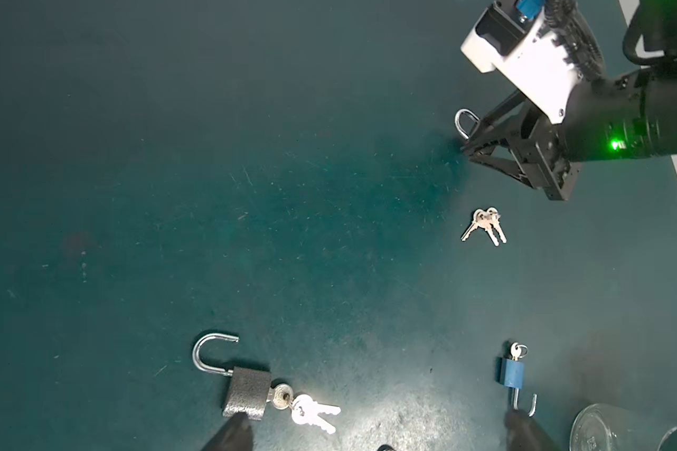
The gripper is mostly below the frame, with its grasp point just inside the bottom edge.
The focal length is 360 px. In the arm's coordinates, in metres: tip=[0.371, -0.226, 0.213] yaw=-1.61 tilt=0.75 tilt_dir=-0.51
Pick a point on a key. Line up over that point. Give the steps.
Key: pixel (491, 212)
Where the gripper would land: (271, 348)
Offset right in the image ≈ 0.220 m
Offset up in the image ≈ 0.121 m
Image right, in the arm's axes = (cos(yaw), sin(yaw)) = (cos(-1.61), sin(-1.61)) = (-0.039, -0.999)
Image up, in the arm's axes = (-sin(yaw), cos(yaw)) = (0.999, -0.039)
Move = offset right × image right + offset up × image up = 0.220 × (-0.039, -0.999) + 0.121 × (0.999, -0.039) = (0.112, -0.224) m
Target = tip + move = (0.371, -0.226) + (0.112, -0.224) = (0.483, -0.450) m
Length of the move = √(0.112² + (-0.224)²) = 0.250 m
Lined up already (within 0.02 m)? 0.250 ≥ 0.02, so no
